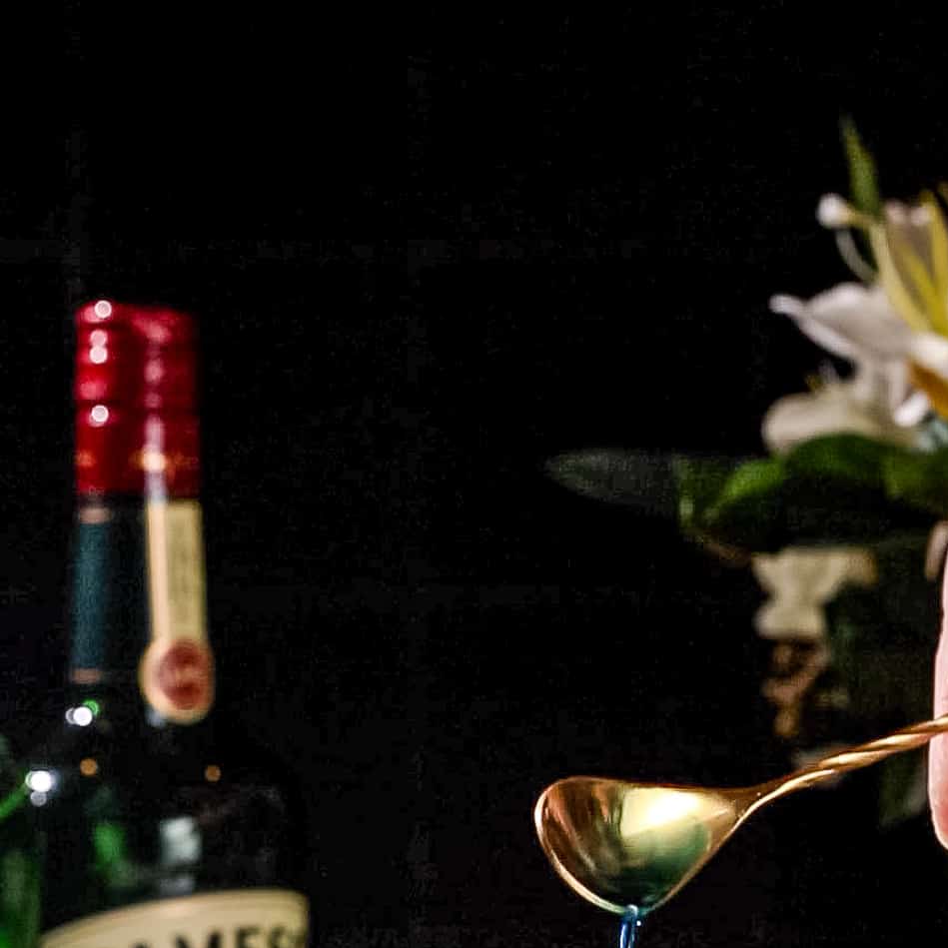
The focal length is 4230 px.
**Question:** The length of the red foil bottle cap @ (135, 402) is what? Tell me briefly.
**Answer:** 0.045 meters, roughly.

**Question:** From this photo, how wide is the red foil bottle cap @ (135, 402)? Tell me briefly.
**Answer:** I'd say 0.028 meters.

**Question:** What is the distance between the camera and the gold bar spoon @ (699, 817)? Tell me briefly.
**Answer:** Roughly 0.782 meters from the viewpoint.

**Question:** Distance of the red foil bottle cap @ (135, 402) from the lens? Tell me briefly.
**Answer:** 0.985 meters, roughly.

